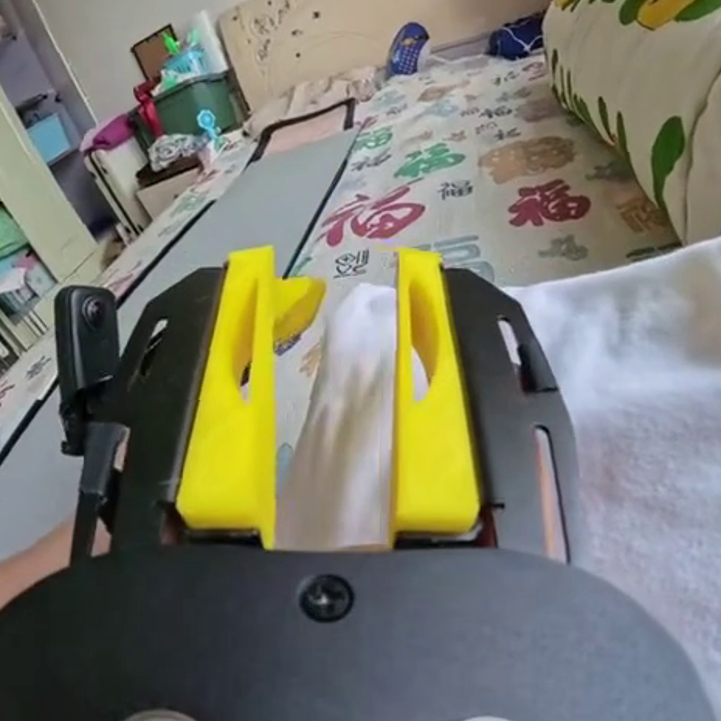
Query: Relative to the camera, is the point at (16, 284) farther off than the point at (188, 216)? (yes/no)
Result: yes
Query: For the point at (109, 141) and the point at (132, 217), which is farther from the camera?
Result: the point at (132, 217)
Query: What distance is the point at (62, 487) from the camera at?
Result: 0.79 m
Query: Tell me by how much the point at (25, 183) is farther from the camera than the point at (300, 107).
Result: 0.48 m
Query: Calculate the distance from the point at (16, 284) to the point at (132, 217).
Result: 1.22 m
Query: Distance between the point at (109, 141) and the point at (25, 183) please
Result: 0.97 m
